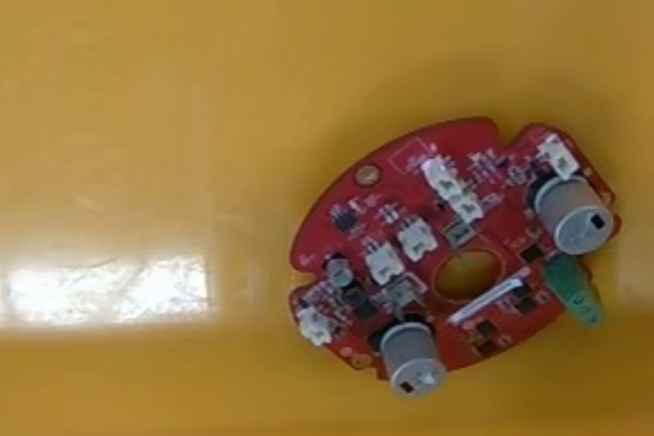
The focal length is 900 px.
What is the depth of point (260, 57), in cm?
23.0
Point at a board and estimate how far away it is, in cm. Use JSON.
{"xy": [450, 253], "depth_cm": 24.8}
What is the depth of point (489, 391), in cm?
28.5
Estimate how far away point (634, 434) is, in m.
0.288
